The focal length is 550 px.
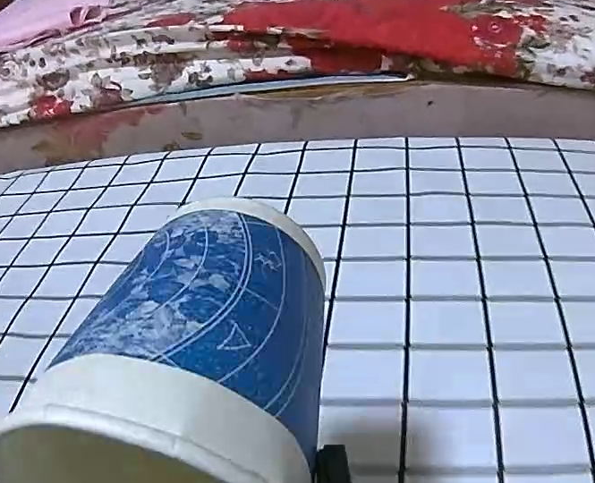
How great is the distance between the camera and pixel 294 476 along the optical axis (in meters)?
0.087

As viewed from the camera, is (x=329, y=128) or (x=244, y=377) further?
(x=329, y=128)

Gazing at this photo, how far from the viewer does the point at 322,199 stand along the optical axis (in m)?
0.423

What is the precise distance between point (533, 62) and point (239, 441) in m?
0.510

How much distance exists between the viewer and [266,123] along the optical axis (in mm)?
566

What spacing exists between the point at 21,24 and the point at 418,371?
950 millimetres

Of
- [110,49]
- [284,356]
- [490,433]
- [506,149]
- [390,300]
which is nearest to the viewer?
[284,356]

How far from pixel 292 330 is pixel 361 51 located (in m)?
0.468

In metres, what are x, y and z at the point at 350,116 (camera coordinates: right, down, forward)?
(0.053, -0.127, 0.547)

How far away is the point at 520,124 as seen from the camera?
519 millimetres

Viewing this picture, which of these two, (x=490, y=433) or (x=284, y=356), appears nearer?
(x=284, y=356)

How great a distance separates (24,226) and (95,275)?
13.6 cm

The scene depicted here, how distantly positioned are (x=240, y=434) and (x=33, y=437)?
0.052 metres

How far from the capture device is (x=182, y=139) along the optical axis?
58.9 cm

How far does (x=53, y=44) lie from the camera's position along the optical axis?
59.7 centimetres

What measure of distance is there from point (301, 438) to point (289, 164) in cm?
39.5

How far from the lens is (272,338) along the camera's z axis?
106 mm

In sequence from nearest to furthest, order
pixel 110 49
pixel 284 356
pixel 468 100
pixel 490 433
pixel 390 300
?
pixel 284 356, pixel 490 433, pixel 390 300, pixel 468 100, pixel 110 49

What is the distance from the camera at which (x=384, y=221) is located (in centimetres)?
38.9

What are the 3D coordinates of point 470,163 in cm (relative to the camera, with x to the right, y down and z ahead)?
(14.3, -6.8, 44.1)

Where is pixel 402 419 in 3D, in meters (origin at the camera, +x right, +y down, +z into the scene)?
(0.051, 0.085, 0.254)

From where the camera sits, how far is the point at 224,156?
50.5 centimetres

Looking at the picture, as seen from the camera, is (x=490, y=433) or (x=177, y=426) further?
(x=490, y=433)
